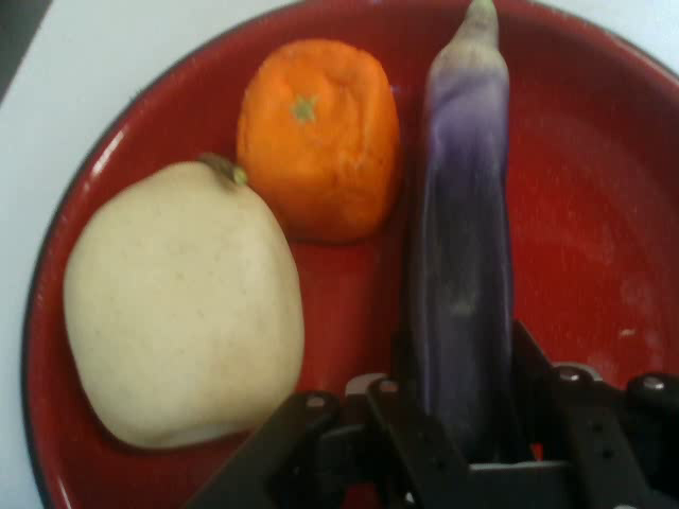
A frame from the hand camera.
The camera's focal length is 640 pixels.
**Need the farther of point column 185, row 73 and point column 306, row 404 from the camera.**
point column 185, row 73

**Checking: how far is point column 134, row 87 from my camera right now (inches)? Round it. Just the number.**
10

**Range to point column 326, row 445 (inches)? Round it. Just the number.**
5

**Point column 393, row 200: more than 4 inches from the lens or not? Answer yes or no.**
yes

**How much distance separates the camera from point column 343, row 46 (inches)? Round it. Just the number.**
8

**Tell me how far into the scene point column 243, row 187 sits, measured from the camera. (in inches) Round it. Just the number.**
8

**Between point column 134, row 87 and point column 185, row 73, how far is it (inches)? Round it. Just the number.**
2

